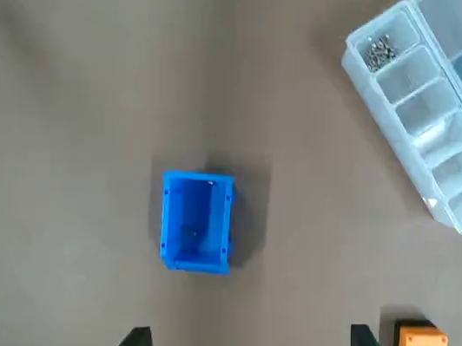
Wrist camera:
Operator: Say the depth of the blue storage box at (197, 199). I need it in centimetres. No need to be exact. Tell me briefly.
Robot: Looking through the camera, the blue storage box at (197, 199) is about 63 cm away.
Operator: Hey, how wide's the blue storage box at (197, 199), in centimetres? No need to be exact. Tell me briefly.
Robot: Side to side, the width of the blue storage box at (197, 199) is about 11 cm.
